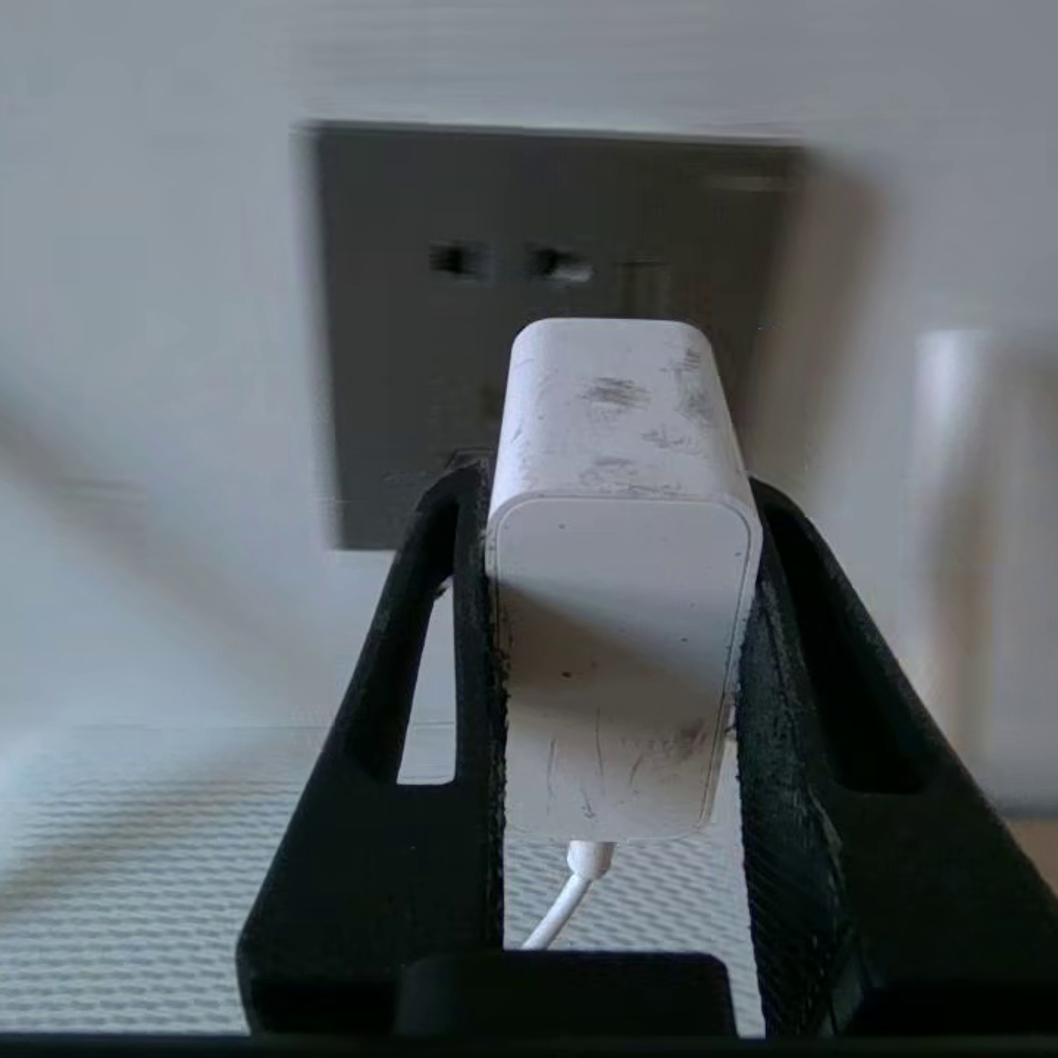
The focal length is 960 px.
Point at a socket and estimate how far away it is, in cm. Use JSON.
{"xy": [551, 296], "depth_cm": 18.5}
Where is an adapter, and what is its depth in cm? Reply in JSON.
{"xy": [623, 589], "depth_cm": 10.5}
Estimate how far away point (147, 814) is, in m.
0.223
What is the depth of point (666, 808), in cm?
12.3
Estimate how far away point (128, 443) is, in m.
0.204
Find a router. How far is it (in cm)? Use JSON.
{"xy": [169, 853], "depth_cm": 21.3}
